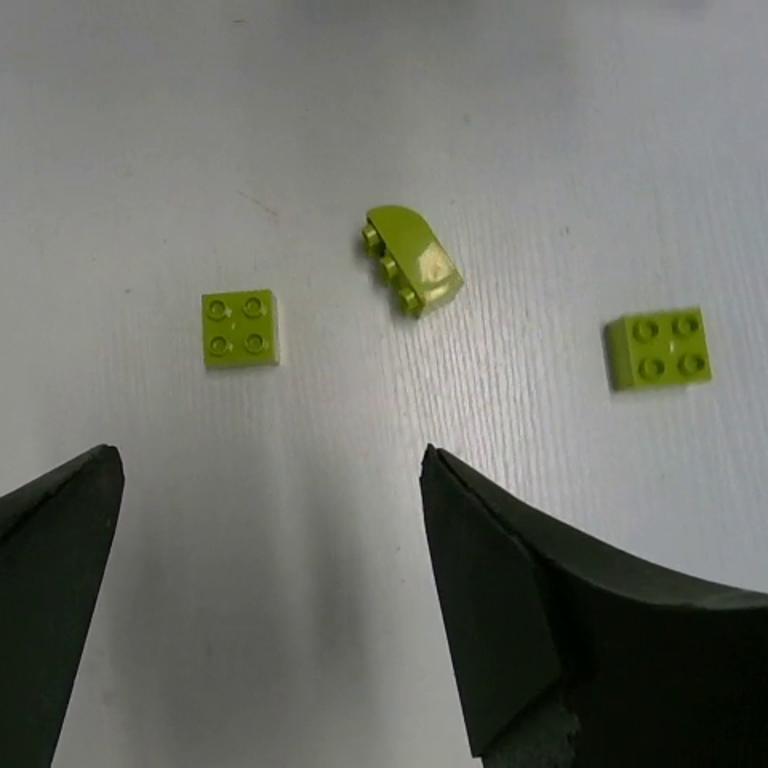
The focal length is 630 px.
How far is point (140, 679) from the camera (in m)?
0.286
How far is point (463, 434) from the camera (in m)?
0.282
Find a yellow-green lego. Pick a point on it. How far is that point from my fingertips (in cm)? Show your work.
Where the fingertips would meet: pixel (269, 463), depth: about 14.9 cm
Yellow-green lego: pixel (418, 268), depth: about 25.9 cm
Forward = object depth - fingertip depth = 25.9 - 14.9 = 11.0 cm
Right of the fingertips: about 5.7 cm
Down from the fingertips: about -6.8 cm
Straight-line distance = sqrt(forward^2 + right^2 + down^2) = sqrt(11.0^2 + 5.7^2 + (-6.8)^2) = 14.1 cm
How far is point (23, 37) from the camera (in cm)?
31.8
